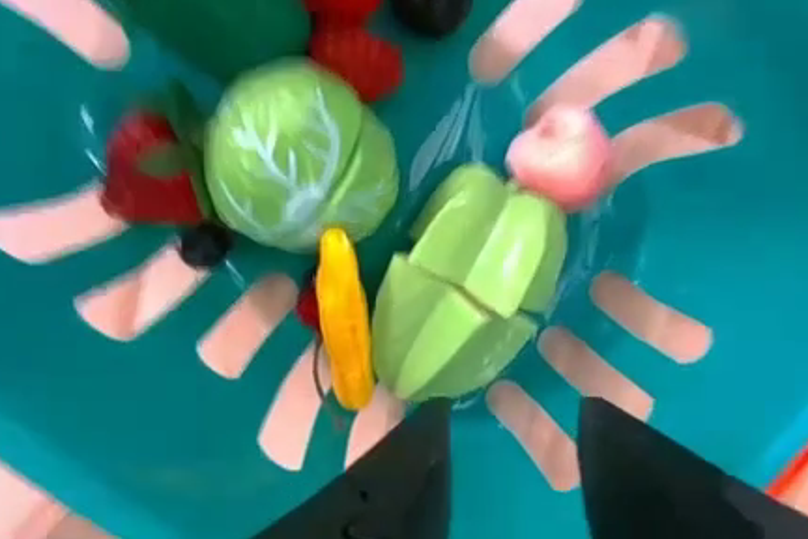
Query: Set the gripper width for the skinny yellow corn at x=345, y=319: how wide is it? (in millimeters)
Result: Best guess: 13 millimeters.
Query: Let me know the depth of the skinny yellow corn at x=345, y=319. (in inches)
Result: It's 6.6 inches away.
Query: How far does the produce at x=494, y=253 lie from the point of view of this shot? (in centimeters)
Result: I'd say 16.4 centimeters.
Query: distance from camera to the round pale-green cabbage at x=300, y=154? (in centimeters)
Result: 14.6 centimeters from the camera.
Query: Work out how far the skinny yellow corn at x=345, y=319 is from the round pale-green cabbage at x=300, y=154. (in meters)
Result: I get 0.045 meters.
